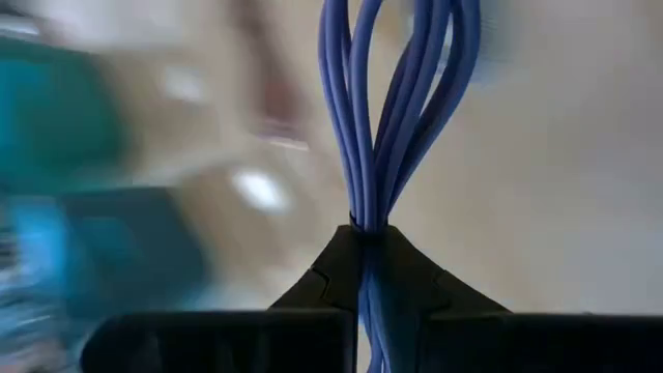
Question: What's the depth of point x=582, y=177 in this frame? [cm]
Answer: 14.3 cm

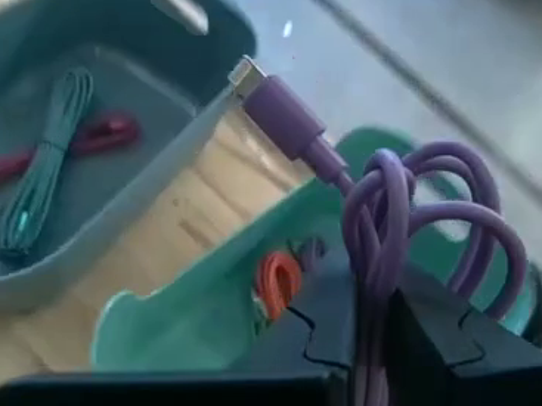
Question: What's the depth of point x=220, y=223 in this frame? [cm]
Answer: 42.3 cm

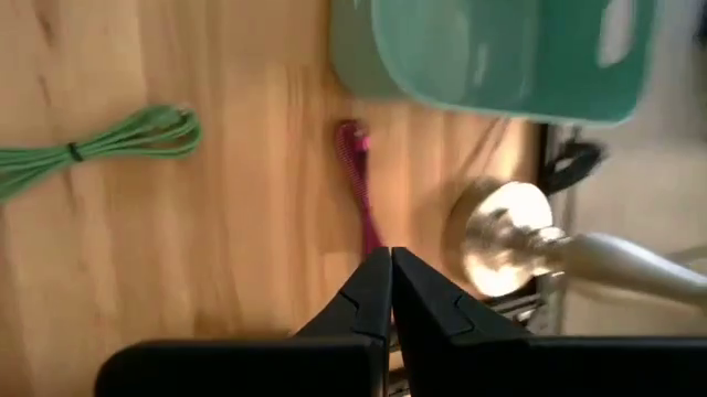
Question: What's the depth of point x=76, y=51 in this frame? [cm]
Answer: 23.5 cm

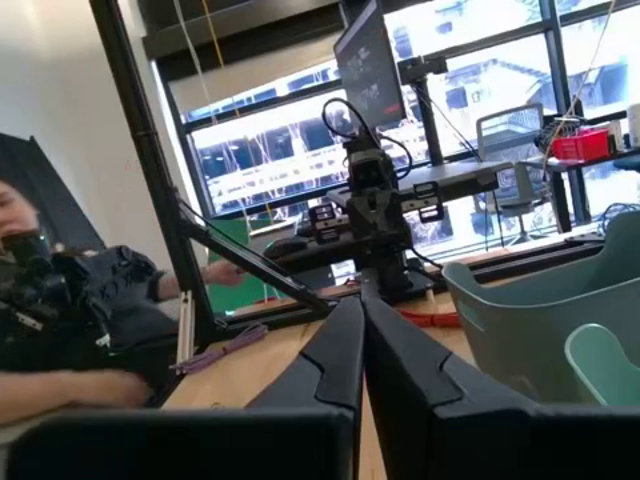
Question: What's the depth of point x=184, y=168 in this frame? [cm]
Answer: 364.2 cm

